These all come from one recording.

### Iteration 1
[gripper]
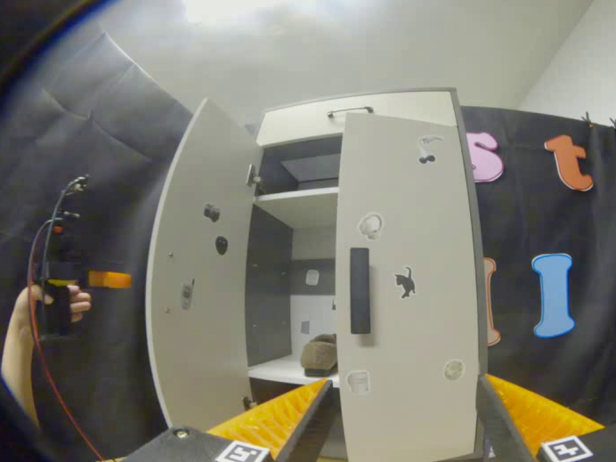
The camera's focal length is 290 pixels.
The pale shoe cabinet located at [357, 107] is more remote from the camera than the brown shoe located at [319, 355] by 13 cm.
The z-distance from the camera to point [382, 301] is 42 cm.

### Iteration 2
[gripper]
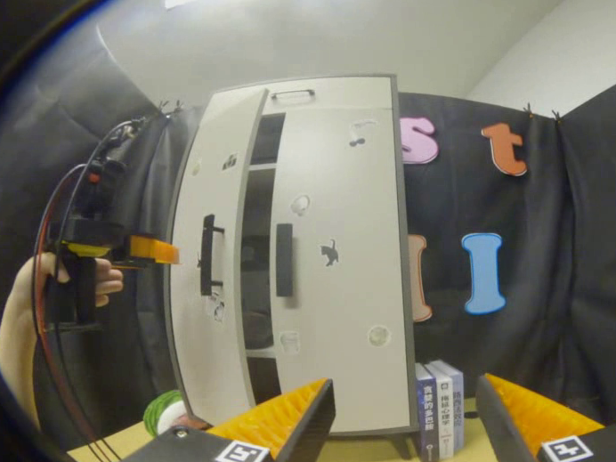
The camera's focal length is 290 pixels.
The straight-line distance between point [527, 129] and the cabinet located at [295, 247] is 112 cm.
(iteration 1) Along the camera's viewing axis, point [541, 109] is 147 cm out.
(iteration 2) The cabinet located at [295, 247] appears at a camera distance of 54 cm.
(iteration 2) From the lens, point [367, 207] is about 54 cm away.
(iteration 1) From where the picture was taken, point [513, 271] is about 68 cm away.
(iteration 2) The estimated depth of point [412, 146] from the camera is 92 cm.
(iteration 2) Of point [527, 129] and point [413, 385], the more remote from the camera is point [527, 129].
